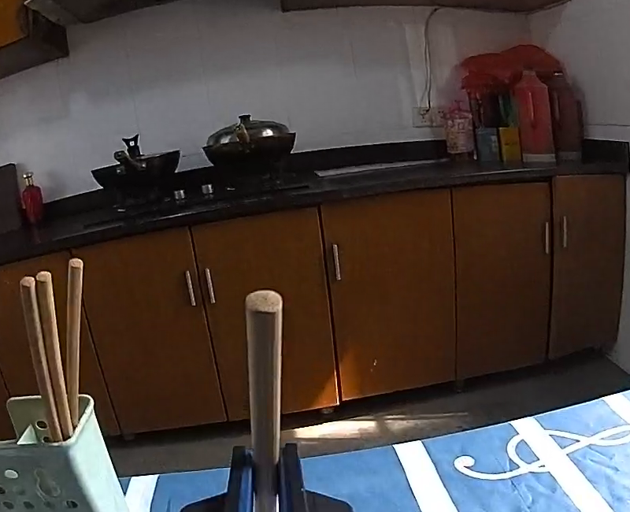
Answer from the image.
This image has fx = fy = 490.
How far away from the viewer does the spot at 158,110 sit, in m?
1.828 m
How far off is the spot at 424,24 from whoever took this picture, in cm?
189.8 cm
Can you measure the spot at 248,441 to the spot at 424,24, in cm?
180.4 cm
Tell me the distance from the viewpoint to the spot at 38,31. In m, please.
1.435 m
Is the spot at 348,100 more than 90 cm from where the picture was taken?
yes
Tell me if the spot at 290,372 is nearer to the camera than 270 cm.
yes
